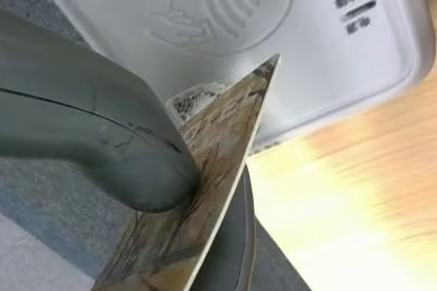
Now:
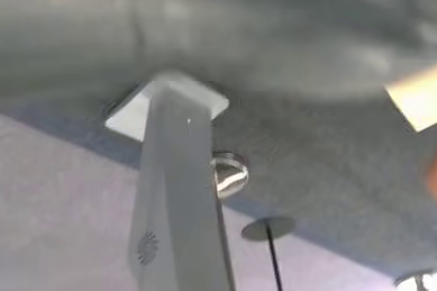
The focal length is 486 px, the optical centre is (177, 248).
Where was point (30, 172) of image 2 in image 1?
[34, 284]
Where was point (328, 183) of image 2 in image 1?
out of view
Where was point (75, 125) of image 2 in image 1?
[91, 256]
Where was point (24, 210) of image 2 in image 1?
out of view
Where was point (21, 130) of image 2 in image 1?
[37, 246]
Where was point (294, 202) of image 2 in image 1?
out of view
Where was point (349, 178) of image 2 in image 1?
out of view
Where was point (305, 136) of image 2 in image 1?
out of view
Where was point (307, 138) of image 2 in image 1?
out of view
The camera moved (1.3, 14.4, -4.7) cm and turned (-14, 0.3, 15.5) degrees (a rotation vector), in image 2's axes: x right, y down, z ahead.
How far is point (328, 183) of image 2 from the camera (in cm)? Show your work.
Same point in image 1: out of view, so can't triangulate
Depth by eye ≈ 242.3 cm
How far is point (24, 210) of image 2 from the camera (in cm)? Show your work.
Same point in image 1: out of view, so can't triangulate
Depth by eye ≈ 236.0 cm
